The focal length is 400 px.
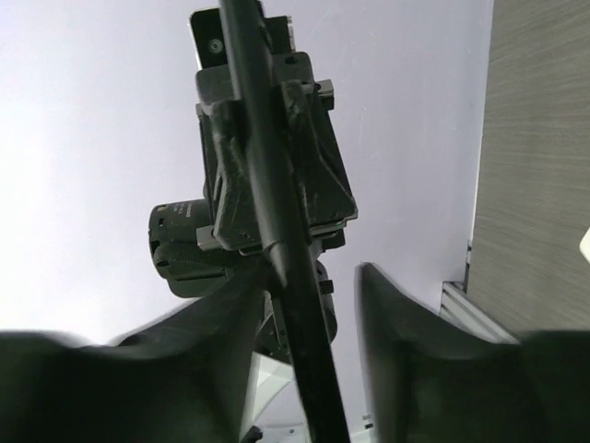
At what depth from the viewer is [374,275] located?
0.393 ft

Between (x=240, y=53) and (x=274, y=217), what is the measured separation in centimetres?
5.3

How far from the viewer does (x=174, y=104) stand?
637mm

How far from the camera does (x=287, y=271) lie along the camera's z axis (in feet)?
0.34

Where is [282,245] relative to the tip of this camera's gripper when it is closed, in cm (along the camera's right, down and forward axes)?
(-0.9, -1.1, -4.3)

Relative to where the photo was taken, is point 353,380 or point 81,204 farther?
point 353,380

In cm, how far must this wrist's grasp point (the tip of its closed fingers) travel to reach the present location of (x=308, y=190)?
3.0

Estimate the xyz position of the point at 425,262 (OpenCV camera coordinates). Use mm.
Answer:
(238, 75, 711)

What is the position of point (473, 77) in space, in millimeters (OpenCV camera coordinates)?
(293, -235, 636)

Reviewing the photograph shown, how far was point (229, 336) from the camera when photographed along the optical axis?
8.4 cm

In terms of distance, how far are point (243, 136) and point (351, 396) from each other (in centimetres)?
73.9

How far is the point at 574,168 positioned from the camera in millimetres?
399

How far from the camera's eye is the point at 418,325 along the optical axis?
0.08m

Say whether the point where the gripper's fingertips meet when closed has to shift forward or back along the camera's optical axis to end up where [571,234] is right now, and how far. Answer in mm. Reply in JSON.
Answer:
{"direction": "forward", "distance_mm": 256}

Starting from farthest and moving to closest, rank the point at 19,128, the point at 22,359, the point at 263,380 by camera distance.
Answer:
the point at 19,128
the point at 263,380
the point at 22,359

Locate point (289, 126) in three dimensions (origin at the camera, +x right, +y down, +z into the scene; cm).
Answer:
(-0.1, -2.8, 11.8)

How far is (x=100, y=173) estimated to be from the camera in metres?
0.65

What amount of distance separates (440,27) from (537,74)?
0.23 metres

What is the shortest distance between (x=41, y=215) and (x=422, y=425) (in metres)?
0.74

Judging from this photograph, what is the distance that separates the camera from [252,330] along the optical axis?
0.11 meters

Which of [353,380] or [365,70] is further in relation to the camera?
[353,380]

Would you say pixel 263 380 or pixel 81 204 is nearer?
pixel 263 380

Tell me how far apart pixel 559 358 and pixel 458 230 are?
0.72 m

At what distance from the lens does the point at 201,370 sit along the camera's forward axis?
0.06m

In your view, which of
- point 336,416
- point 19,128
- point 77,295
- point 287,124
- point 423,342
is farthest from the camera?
point 77,295

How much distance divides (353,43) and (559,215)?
1.313 feet

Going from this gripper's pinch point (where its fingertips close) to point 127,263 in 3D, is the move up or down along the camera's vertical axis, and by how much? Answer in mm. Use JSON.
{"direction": "down", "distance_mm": 53}
